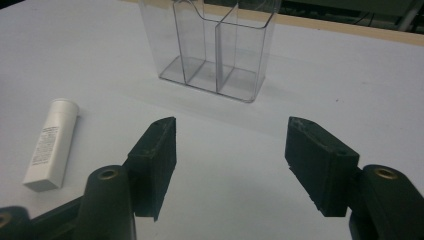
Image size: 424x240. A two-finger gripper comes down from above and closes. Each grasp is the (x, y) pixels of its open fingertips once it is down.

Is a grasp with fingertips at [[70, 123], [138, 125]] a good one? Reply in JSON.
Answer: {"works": false, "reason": "finger_hits_object"}

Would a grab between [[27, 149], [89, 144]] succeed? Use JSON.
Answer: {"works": true}

